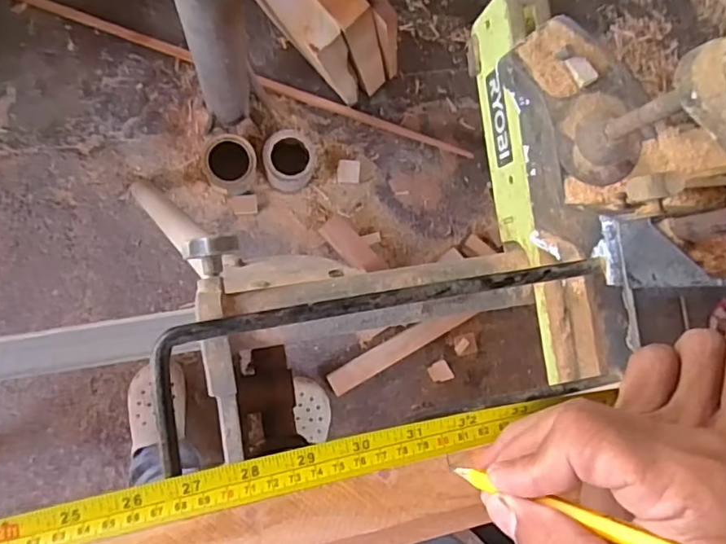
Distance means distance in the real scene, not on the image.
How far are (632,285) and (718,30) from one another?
1388 millimetres

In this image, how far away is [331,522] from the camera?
0.244m

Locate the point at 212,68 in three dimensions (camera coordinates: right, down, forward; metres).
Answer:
(-0.231, -0.311, 0.847)

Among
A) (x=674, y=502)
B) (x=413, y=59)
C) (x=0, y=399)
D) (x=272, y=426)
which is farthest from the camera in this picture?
(x=413, y=59)

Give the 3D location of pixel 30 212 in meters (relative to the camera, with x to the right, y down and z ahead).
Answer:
(-0.654, -0.116, 1.078)

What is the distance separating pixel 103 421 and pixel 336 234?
608 mm

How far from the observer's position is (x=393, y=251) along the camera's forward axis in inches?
48.46

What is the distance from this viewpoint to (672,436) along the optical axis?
20.3 cm

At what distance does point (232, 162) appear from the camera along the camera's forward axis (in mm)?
1042

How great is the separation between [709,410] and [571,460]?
0.086 meters

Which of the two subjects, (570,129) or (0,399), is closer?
(570,129)

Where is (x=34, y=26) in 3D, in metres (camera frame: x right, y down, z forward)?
(-0.640, -0.479, 1.069)

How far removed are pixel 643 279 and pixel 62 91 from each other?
1128 millimetres

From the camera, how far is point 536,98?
0.389 metres

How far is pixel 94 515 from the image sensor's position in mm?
232

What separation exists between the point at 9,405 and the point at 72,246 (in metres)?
0.333

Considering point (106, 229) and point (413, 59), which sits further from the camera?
point (413, 59)

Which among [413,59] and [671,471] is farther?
[413,59]

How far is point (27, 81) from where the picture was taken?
1.065 m

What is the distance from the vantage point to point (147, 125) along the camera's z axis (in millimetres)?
1131

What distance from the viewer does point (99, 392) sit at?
1110 mm

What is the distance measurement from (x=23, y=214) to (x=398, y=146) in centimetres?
77.5

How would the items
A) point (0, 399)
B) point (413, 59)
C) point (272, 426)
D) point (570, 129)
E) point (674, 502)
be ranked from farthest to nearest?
1. point (413, 59)
2. point (0, 399)
3. point (272, 426)
4. point (570, 129)
5. point (674, 502)
